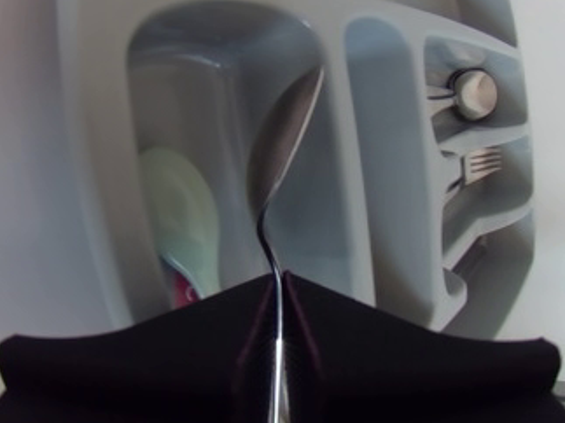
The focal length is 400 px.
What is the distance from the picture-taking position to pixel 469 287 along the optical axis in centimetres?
29.2

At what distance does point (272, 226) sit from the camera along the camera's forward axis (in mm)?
125

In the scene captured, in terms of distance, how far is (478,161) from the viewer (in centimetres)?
29.7

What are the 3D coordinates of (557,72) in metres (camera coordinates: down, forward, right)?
(-0.196, 0.458, 0.406)

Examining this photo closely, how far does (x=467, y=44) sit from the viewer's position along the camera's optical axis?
18.1cm

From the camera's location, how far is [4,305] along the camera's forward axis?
3.21 inches

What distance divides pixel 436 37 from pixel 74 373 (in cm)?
17.2

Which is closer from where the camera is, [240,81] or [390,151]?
[240,81]

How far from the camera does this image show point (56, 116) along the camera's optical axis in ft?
0.296

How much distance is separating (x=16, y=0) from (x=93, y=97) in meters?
0.048

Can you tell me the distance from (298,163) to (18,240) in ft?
0.265

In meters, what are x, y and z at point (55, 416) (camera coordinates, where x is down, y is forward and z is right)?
(0.026, 0.039, -0.028)

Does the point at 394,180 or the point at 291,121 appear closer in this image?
the point at 291,121

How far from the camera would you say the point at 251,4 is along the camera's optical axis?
8.8 centimetres

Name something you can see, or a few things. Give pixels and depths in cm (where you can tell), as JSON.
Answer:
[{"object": "fork", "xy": [485, 158]}, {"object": "spoon", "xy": [282, 145], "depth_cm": 9.0}]

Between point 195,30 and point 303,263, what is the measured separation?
0.250ft

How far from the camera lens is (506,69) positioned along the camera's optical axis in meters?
0.289
